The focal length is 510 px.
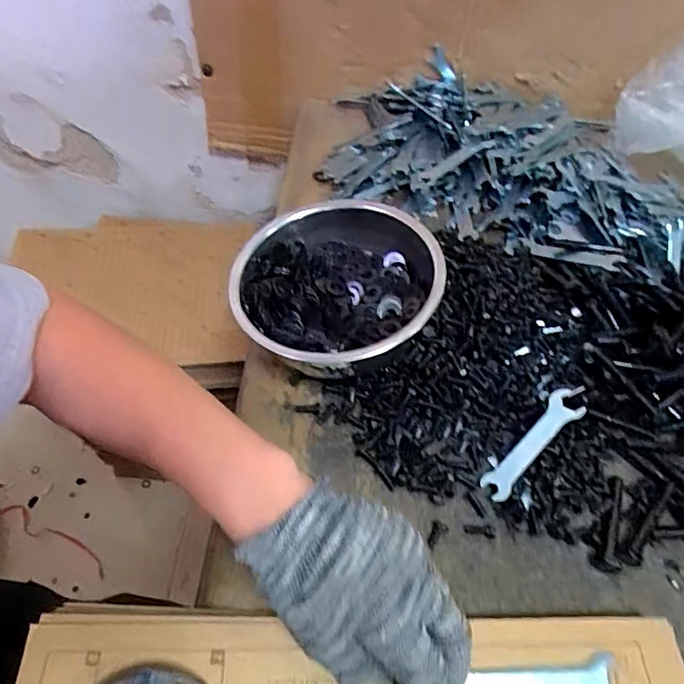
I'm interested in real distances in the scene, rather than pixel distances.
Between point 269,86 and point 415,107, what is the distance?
21.1 centimetres

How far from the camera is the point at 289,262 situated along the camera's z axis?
1.475 feet

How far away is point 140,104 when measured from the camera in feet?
2.477

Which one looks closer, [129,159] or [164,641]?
[164,641]

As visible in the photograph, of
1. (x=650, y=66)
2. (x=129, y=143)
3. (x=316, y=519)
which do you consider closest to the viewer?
(x=316, y=519)

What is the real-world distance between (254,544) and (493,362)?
262 mm

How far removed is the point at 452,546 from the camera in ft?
1.170

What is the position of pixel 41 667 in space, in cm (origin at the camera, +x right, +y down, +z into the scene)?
(-16.2, 17.6, 27.3)

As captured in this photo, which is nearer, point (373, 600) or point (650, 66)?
point (373, 600)

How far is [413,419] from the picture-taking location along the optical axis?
40.4 cm

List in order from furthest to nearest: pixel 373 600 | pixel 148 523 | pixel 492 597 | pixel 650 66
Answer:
pixel 148 523 > pixel 650 66 > pixel 492 597 > pixel 373 600

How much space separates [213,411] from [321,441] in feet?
0.397

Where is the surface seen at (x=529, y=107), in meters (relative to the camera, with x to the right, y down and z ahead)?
(0.247, -0.309, 0.668)

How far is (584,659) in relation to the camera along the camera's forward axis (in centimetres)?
29.8

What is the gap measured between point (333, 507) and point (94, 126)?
77.6 cm

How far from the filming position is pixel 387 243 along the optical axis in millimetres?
470

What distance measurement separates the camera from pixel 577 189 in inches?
22.34

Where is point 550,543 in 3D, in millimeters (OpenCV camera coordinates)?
(149, 144, 361)

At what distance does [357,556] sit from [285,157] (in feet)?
2.267

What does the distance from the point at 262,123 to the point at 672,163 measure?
0.579 m

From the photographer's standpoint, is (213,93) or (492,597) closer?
(492,597)

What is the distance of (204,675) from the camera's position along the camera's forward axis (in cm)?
27.8

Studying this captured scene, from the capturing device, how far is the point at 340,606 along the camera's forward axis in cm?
23.8
